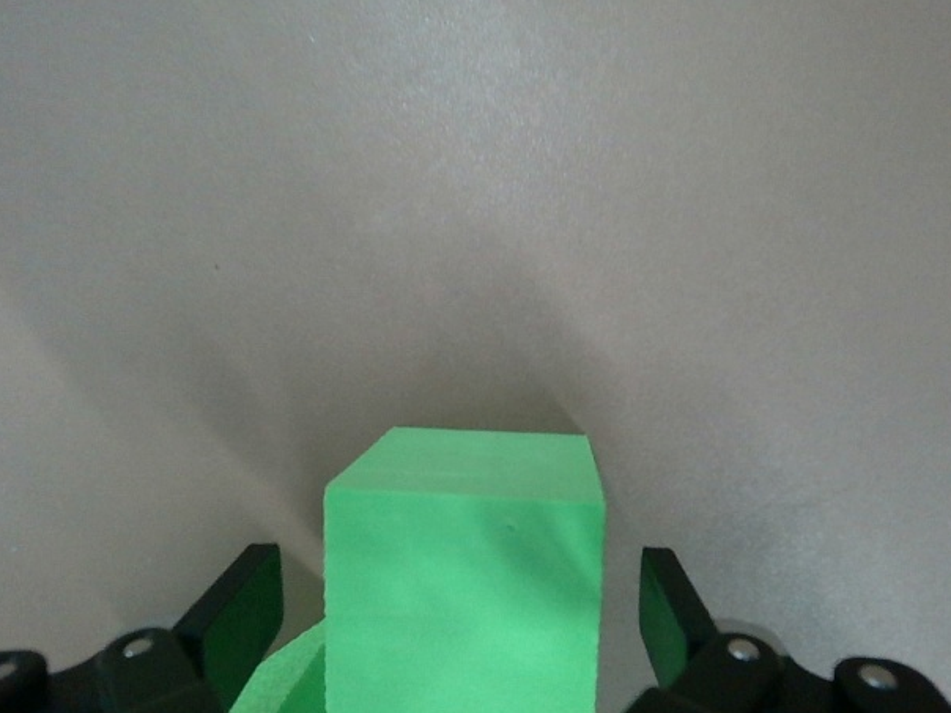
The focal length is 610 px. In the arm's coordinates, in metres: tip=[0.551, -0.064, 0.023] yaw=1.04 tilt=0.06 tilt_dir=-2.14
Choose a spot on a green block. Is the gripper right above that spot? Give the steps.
Green block: pixel (463, 578)
Going straight down, the gripper lands at: (461, 586)
Gap right in the image ≈ 0.005 m
Gap up in the image ≈ 0.018 m
Image right, in the arm's axes = (cos(yaw), sin(yaw)) = (cos(1.04), sin(1.04)) = (0.506, 0.862)
Image up, in the arm's axes = (-sin(yaw), cos(yaw)) = (-0.862, 0.506)
Move = gap right × image right + gap up × image up = 0.005 × (0.506, 0.862) + 0.018 × (-0.862, 0.506) = (-0.013, 0.013) m
Target = tip + move = (0.551, -0.064) + (-0.013, 0.013) = (0.538, -0.051) m
Length of the move = √((-0.013)² + 0.013²) = 0.018 m
Lined up (within 0.02 m)? 0.018 < 0.02, so yes
